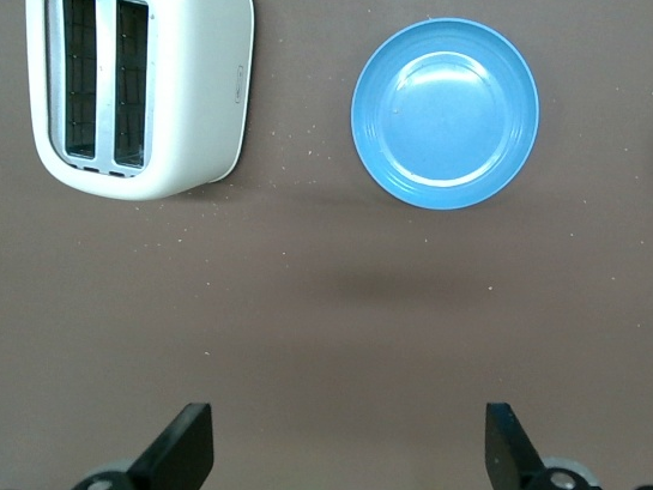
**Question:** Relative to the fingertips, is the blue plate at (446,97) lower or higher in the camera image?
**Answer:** The blue plate at (446,97) is higher in the camera image.

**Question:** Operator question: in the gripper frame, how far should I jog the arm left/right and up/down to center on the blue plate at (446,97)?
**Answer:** Shift 8.1cm to the right and 18.4cm up.

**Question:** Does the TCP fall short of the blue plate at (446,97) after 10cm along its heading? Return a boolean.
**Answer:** True

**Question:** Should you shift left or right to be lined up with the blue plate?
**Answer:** Right, I think.

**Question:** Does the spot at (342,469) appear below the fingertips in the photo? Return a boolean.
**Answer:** True.

